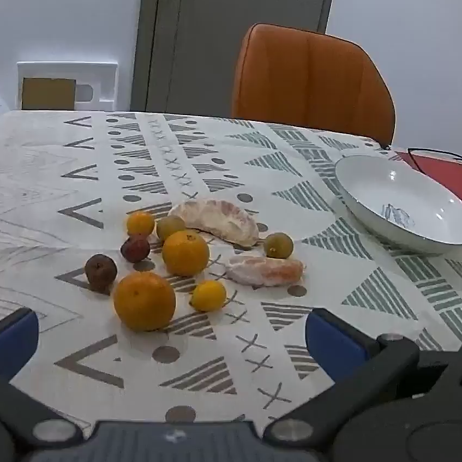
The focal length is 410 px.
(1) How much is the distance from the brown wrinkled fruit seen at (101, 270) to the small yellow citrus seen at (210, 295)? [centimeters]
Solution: About 8.5 centimeters
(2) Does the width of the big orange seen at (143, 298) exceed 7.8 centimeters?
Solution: No
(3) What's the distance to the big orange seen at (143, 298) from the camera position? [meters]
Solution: About 0.269 meters
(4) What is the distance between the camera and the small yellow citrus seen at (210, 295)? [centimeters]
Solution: About 30.0 centimeters
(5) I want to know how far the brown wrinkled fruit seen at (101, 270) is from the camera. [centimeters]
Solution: About 30.5 centimeters
